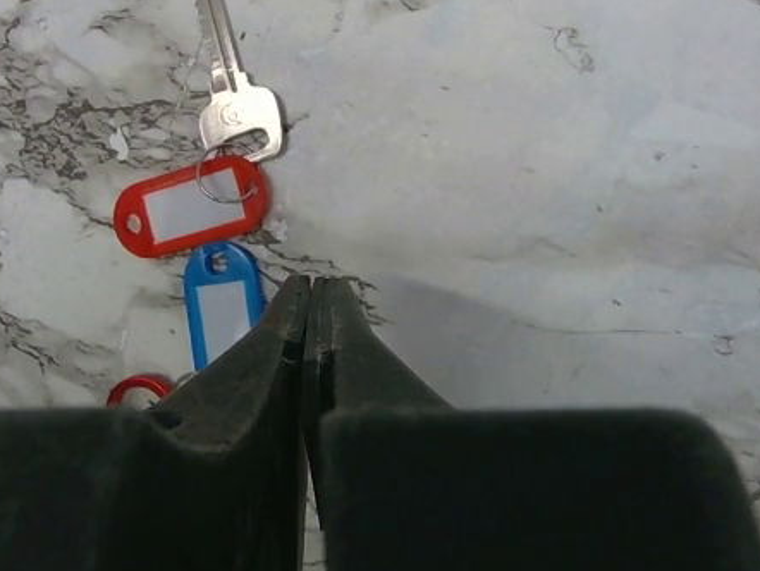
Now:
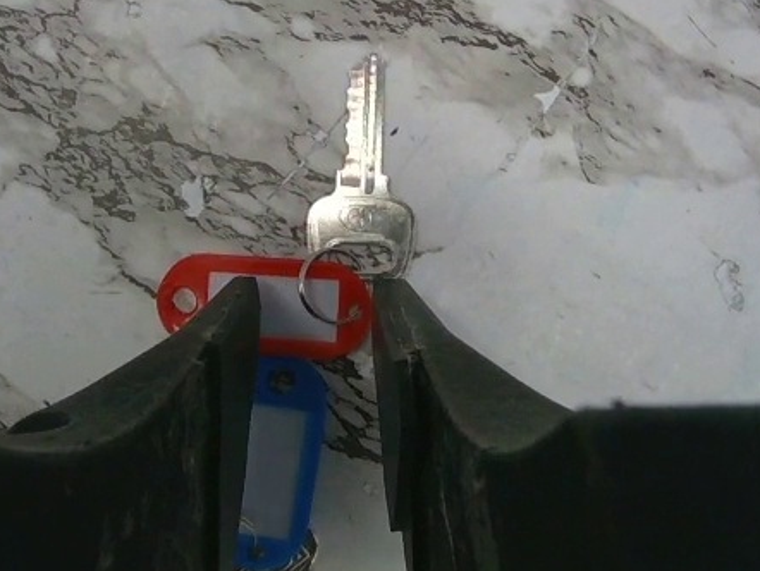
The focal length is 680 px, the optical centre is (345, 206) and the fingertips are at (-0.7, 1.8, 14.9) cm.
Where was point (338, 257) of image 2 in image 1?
[227, 150]
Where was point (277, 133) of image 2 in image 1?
[161, 72]
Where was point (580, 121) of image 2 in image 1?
out of view
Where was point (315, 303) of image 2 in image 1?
[219, 192]
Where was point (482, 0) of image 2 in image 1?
out of view
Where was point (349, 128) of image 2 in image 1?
[208, 47]
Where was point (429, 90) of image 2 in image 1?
out of view
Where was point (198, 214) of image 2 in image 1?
[126, 156]
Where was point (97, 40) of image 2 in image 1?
[26, 57]
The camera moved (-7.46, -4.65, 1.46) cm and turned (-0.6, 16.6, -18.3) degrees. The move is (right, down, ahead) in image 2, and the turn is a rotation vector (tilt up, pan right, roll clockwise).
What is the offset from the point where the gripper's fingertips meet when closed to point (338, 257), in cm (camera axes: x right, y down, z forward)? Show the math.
Same point in image 1: (227, 150)
Lens distortion: small
Corrected for the turn = (227, 150) rotated by (0.6, -16.6, 18.3) degrees = (39, 66)
Shift in x = 39 - 338 = -299 px
Pixels from centre = 39 - 345 = -306 px
Depth = (focal length * move right - pixels from centre * move ahead) / shift = (680 * (-7.46) - (-306) * 1.46) / (-299) = (-5072.8 - (-446.76)) / (-299) = -4626.04 / (-299) = 15.5 cm
Right of the camera = (x - centre x) * depth / focal length = (338 - 345) * 15.5 / 680 = -0.2 cm
Down from the camera = (y - centre y) * depth / focal length = (257 - 206) * 15.5 / 680 = 1.2 cm
Offset = (right, down, depth) - fingertips = (-0.2, 1.2, 15.5) - (-0.7, 1.8, 14.9) = (0.5, -0.6, 0.6) cm
Would the fingertips close on that exact spot? maybe
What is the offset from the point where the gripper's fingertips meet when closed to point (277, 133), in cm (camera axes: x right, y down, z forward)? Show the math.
Same point in image 1: (161, 72)
Lens distortion: small
Corrected for the turn = (161, 72) rotated by (0.6, -16.6, 18.3) degrees = (-10, -43)
Shift in x = -10 - 277 = -287 px
Pixels from centre = -10 - 345 = -355 px
Depth = (focal length * move right - pixels from centre * move ahead) / shift = (680 * (-7.46) - (-355) * 1.46) / (-287) = (-5072.8 - (-518.3)) / (-287) = -4554.5 / (-287) = 15.9 cm
Right of the camera = (x - centre x) * depth / focal length = (277 - 345) * 15.9 / 680 = -1.6 cm
Down from the camera = (y - centre y) * depth / focal length = (133 - 206) * 15.9 / 680 = -1.7 cm
Offset = (right, down, depth) - fingertips = (-1.6, -1.7, 15.9) - (-0.7, 1.8, 14.9) = (-0.9, -3.5, 1.0) cm
Would the fingertips close on that exact spot? no
